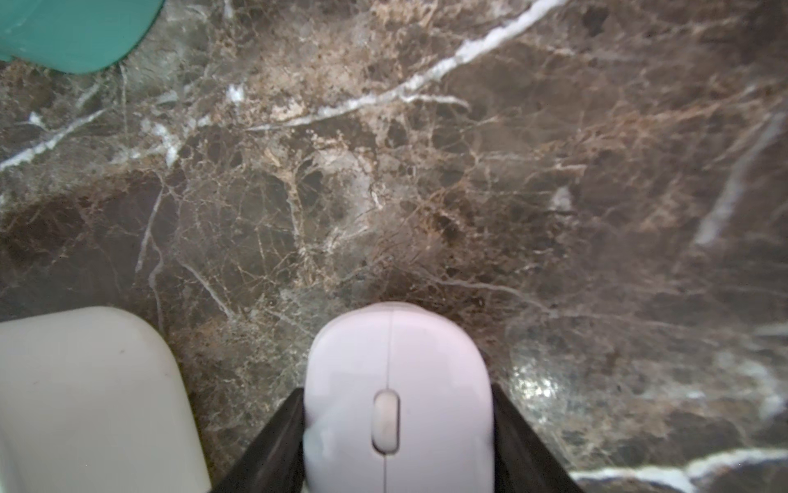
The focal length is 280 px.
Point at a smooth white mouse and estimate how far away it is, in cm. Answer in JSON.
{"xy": [420, 391], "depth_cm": 7.6}
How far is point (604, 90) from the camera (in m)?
0.094
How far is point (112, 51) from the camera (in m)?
0.126
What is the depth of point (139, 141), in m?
0.136
